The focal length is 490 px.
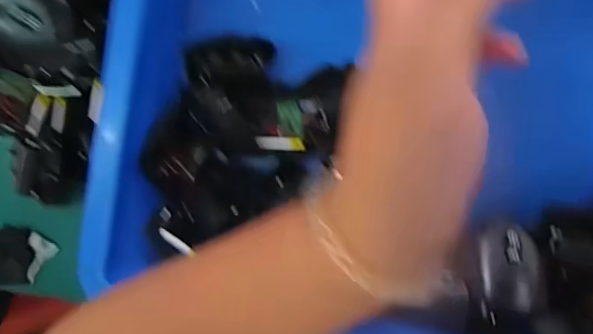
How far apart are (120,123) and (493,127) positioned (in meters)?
0.279

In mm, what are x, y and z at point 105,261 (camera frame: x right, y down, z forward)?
(-115, 57, 288)

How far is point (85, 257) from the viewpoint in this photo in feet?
0.942

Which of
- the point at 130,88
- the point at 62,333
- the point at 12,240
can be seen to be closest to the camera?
the point at 62,333

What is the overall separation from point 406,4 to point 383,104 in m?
0.038

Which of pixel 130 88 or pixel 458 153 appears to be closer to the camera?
pixel 458 153

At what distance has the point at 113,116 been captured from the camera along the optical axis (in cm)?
28.4

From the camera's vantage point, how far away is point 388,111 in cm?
18.4

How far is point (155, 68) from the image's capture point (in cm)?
30.2

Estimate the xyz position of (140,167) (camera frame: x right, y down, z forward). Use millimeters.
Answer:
(-100, 0, 309)

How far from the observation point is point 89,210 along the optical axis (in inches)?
11.37

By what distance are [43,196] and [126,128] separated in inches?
4.78

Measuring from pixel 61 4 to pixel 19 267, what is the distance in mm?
202

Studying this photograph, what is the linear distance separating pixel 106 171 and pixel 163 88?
0.065m

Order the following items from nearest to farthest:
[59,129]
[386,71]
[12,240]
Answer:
[386,71] < [59,129] < [12,240]

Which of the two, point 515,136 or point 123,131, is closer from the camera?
point 123,131

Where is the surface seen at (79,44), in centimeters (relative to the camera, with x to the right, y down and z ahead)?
(-13.5, -7.6, 30.1)

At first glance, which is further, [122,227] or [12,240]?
[12,240]

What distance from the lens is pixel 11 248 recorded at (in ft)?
1.222

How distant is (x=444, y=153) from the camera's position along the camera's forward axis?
190mm

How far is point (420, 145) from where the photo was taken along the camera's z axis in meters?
0.188

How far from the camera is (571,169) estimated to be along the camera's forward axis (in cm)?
37.1

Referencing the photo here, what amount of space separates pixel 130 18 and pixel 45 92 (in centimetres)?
8.3
